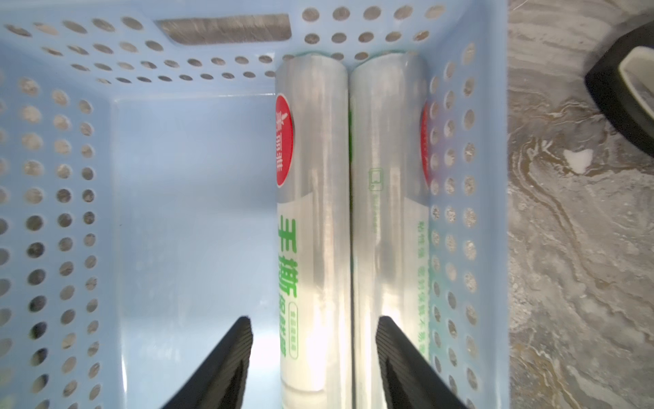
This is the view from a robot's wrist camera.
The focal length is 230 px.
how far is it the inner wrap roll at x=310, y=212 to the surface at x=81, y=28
~14.5 cm
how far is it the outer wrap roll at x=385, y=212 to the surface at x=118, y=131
~20.9 cm
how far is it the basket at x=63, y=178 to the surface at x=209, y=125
~9.6 cm
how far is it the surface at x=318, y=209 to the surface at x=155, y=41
~12.4 cm
